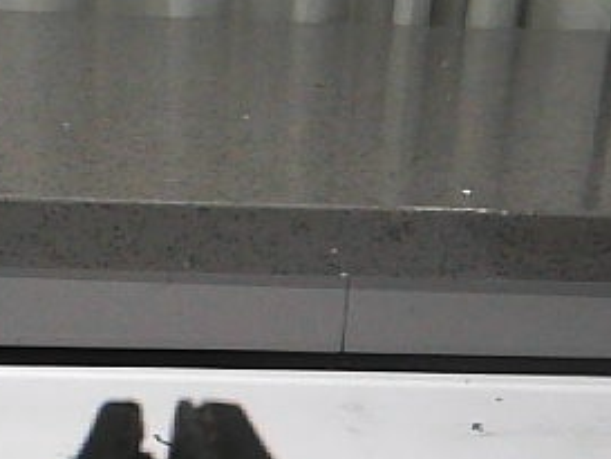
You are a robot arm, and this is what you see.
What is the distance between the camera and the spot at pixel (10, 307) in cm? 57.9 cm
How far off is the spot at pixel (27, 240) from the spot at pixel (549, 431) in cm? 28.1 cm
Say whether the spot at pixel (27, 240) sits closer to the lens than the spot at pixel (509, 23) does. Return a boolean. True
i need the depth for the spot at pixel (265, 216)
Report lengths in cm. 57.1 cm
